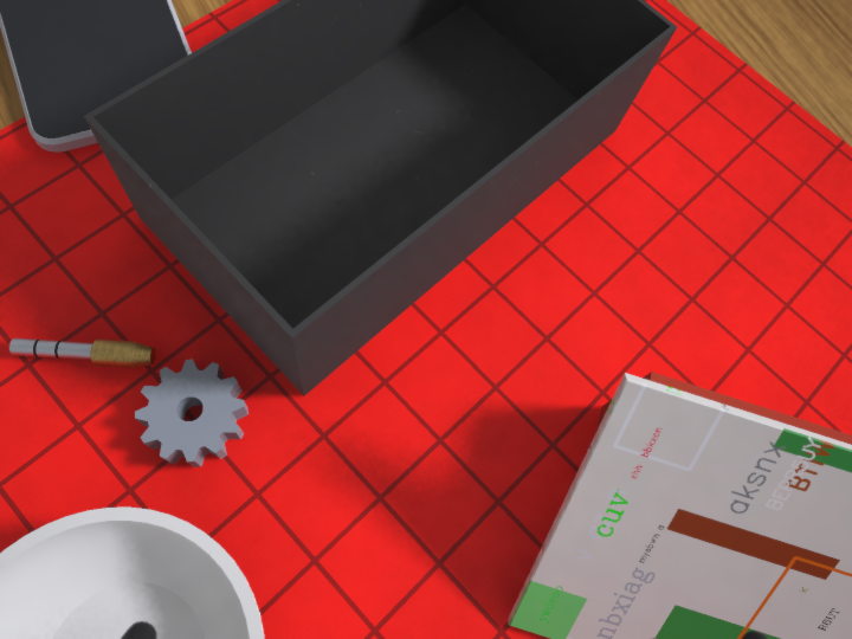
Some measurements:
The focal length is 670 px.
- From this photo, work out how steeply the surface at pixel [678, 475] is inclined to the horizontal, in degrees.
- About 47 deg.
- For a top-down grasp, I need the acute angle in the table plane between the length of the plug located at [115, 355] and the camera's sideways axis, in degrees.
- About 2 deg.
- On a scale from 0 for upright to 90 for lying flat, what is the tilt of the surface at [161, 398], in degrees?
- About 90 deg.
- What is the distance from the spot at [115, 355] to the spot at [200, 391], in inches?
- About 1.4 inches.
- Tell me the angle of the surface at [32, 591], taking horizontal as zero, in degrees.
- About 50 deg.
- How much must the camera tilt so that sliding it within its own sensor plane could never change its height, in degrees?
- About 23 deg.
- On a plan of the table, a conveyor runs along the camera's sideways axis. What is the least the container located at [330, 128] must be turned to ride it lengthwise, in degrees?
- About 44 deg.
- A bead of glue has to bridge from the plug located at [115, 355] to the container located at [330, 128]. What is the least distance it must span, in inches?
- About 1.1 inches.
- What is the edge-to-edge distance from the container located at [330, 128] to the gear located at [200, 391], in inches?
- About 0.6 inches.
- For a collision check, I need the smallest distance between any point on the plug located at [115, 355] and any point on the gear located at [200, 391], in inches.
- About 0.3 inches.
